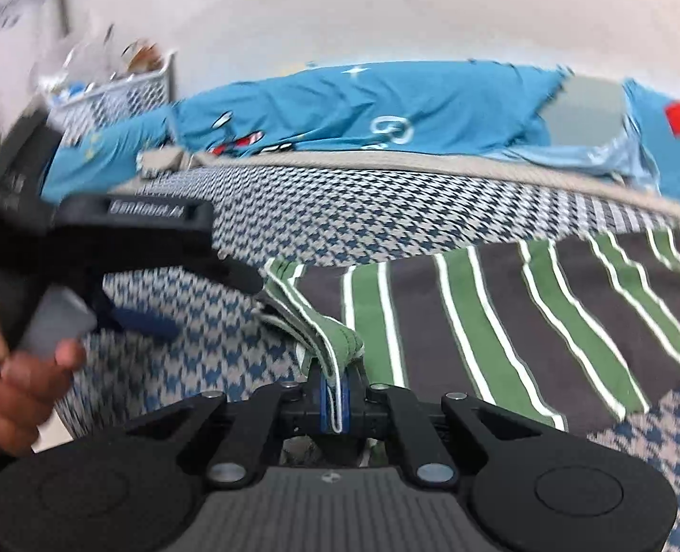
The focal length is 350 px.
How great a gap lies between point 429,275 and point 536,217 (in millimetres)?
178

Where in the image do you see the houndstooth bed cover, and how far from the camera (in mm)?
[375,212], 412 mm

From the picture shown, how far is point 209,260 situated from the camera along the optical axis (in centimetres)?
17.0

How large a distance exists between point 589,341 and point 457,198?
0.256m

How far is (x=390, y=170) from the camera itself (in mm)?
539

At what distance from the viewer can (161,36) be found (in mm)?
787

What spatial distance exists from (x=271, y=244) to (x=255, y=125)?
414 millimetres

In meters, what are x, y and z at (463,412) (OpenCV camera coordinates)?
(0.030, 0.033, 0.078)

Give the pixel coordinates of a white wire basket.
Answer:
[138, 84]

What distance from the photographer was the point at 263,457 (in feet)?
0.204

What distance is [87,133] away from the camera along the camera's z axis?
0.610 m

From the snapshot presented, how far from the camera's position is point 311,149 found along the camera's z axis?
61.0 cm

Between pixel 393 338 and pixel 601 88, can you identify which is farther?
pixel 601 88

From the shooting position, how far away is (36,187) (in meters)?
0.123

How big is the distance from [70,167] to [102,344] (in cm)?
54.5

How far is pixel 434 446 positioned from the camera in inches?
2.55

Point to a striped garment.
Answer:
(494, 307)

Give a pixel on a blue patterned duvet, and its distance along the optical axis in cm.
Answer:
(399, 108), 52.2 cm

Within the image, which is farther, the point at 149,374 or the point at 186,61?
the point at 186,61

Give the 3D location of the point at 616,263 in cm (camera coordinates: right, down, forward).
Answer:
(23.6, -1.2, 23.4)
